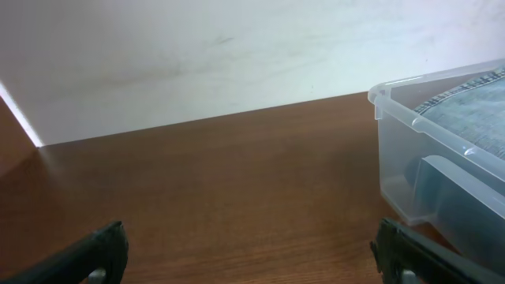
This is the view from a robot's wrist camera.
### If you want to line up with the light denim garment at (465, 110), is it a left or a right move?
From what I can see, right.

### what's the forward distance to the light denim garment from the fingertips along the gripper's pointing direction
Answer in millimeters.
Around 173 millimeters forward.

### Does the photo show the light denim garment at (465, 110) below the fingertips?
No.

